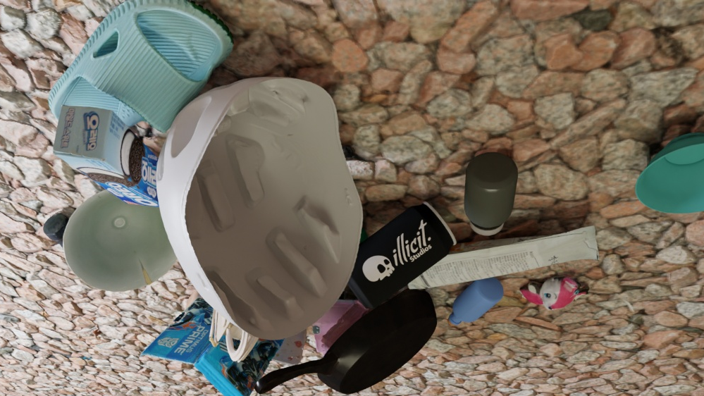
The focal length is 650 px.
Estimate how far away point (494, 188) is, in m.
0.758
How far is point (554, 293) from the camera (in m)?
0.967
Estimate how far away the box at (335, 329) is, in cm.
112.9
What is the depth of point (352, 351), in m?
0.993
